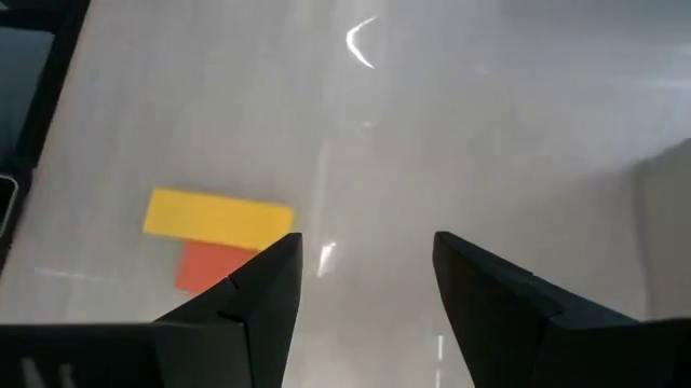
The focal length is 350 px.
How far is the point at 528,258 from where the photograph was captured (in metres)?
0.21

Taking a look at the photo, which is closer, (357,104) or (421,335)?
(421,335)

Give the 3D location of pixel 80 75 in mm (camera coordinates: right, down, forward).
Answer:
(-193, -85, 257)

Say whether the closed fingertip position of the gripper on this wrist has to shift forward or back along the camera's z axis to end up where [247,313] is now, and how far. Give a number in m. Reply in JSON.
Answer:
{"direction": "back", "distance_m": 0.048}

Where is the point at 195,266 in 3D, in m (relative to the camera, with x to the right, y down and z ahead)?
(-0.086, 0.044, 0.206)

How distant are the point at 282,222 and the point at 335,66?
0.12 metres

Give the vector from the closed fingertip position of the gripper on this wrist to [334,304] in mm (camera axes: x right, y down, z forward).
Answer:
(-16, 49, 102)

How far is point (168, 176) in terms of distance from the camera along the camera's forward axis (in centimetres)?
23.6

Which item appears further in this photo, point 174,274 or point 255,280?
point 174,274

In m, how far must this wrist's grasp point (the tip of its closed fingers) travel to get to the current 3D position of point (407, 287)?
0.11

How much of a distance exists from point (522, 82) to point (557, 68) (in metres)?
0.03

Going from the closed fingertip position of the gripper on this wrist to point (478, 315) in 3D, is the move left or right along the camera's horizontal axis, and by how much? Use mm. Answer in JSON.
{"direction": "right", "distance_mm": 21}

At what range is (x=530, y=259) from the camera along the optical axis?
210 mm

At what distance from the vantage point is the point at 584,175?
21.9 centimetres

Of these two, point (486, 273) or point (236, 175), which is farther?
point (236, 175)

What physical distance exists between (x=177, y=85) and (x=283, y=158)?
97 millimetres

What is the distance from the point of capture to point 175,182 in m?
0.23

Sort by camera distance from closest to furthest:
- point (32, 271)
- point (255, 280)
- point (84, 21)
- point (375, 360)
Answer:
point (255, 280), point (375, 360), point (32, 271), point (84, 21)

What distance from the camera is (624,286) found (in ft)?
0.67

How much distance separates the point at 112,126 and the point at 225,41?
10.0 centimetres

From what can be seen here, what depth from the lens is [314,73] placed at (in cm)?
24.6

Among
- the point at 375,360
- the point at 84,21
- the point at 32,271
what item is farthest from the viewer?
the point at 84,21

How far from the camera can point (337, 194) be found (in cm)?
22.6

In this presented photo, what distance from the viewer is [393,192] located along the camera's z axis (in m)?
0.22

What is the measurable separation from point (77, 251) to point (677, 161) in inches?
14.08

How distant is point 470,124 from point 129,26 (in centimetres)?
26.0

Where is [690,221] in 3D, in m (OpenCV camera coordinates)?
(0.173, 0.015, 0.173)
